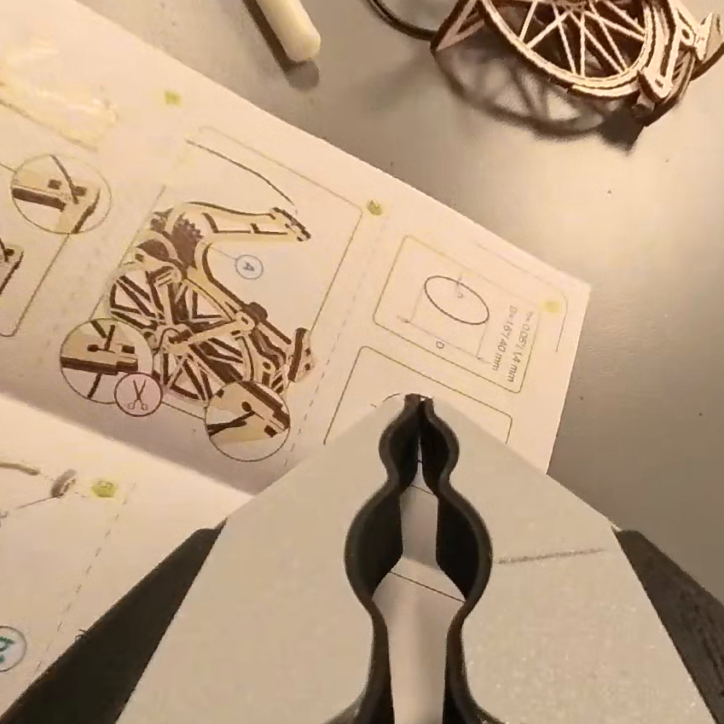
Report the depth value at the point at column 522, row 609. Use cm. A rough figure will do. That's 8 cm.
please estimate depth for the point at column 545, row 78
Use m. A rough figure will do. Somewhere near 0.21 m.
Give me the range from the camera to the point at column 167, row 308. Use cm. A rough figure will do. It's roughly 16 cm from the lens.
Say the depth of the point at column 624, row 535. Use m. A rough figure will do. Roughly 0.09 m.
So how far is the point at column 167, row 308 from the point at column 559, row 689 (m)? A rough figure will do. 0.12 m
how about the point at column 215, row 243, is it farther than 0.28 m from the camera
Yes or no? no
